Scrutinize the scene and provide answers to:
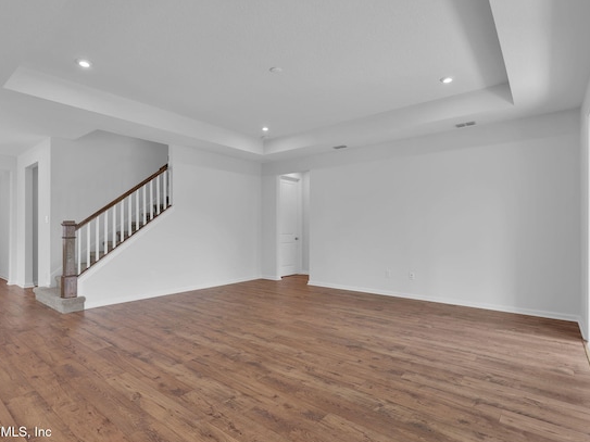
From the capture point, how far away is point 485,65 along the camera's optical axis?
3687 mm

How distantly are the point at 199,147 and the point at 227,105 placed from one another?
1.61 metres

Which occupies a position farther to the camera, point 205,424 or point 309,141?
point 309,141

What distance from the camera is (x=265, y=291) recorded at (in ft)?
20.3

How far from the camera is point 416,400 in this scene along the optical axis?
2339 mm

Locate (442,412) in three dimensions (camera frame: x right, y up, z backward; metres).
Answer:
(0.93, -1.21, -2.19)

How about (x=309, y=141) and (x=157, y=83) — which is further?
(x=309, y=141)

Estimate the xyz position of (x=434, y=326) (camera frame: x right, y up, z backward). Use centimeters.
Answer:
(164, -125, -410)

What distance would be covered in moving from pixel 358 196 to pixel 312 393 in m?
4.35

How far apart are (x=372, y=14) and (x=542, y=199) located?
349 centimetres

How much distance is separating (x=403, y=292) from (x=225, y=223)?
3.67m

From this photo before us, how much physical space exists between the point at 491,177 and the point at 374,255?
216 centimetres

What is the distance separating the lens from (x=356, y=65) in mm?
3604

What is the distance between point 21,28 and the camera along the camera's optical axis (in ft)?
8.01

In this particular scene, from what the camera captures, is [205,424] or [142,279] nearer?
[205,424]

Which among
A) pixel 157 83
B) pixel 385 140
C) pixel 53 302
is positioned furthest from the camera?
pixel 385 140

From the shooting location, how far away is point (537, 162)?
15.2 feet

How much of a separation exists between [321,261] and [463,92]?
372cm

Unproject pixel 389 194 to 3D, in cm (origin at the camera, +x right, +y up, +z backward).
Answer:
(161, 45, -591)

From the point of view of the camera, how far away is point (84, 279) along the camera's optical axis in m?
4.83

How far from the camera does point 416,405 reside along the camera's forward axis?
2.27m

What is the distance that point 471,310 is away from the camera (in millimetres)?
4902

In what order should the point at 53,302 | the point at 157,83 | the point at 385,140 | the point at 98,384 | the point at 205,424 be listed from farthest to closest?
the point at 385,140 > the point at 53,302 > the point at 157,83 > the point at 98,384 > the point at 205,424
